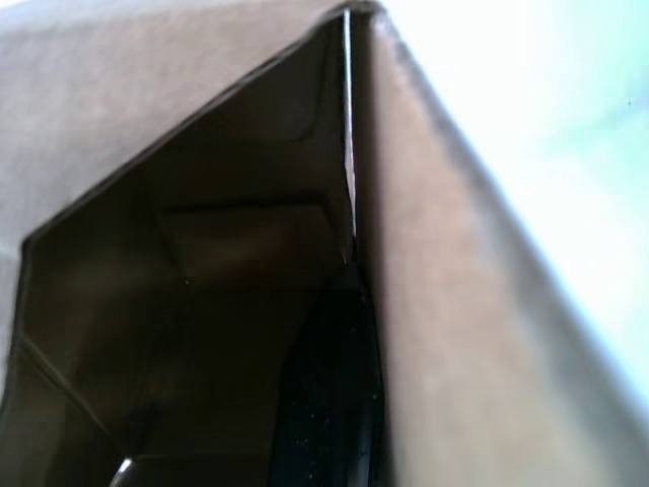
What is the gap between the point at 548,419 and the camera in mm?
36

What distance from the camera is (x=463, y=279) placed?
0.149 feet

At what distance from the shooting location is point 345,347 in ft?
0.216

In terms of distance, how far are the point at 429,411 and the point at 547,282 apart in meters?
0.023

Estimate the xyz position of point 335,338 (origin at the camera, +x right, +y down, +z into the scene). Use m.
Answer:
(0.002, 0.016, 0.067)

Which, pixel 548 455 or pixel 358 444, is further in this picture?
pixel 358 444

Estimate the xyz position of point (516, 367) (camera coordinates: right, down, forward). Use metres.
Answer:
(0.019, 0.012, 0.039)

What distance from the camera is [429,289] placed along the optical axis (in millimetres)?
53

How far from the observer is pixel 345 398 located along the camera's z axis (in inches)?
2.36

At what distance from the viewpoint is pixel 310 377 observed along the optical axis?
0.062 metres

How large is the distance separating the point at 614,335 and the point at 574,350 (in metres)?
0.113

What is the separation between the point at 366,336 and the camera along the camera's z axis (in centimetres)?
6.8

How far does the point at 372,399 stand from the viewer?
61 mm

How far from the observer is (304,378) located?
0.063 metres

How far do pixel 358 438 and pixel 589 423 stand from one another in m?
0.033

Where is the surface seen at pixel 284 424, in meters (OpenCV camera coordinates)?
(-0.006, 0.027, 0.059)

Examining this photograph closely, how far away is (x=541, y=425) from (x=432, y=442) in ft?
0.071

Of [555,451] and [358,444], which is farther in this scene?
[358,444]

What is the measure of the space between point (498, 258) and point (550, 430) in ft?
0.055
